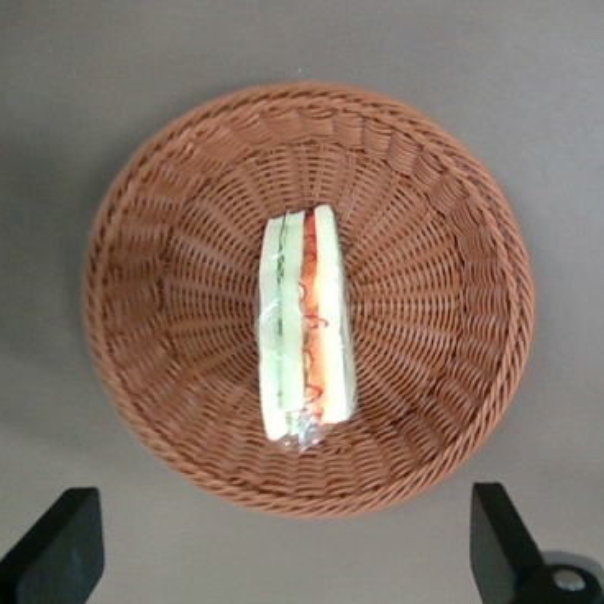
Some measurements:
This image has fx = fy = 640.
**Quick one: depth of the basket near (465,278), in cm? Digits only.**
45

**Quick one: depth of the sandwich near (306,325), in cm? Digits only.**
37

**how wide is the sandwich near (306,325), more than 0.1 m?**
no

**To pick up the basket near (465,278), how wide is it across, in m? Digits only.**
0.29

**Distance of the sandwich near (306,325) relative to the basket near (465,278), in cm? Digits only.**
13

